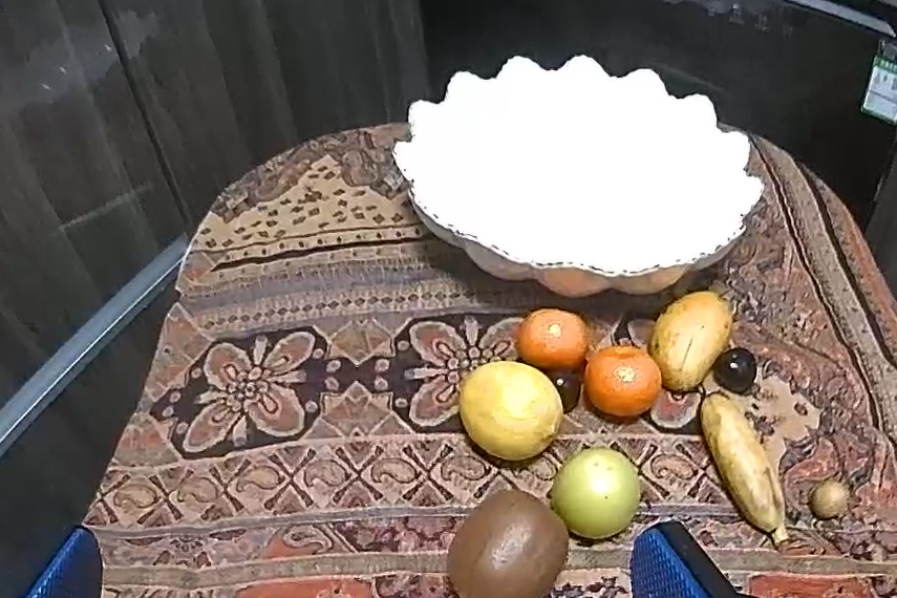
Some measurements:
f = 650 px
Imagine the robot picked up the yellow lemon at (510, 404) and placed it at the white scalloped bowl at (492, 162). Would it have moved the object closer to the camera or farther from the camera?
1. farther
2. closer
1
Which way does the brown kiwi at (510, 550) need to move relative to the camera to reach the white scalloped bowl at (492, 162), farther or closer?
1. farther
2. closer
1
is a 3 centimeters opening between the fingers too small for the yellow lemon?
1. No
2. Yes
2
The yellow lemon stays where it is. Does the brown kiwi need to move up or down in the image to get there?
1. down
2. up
2
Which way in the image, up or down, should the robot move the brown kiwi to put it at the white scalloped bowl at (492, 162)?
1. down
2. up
2
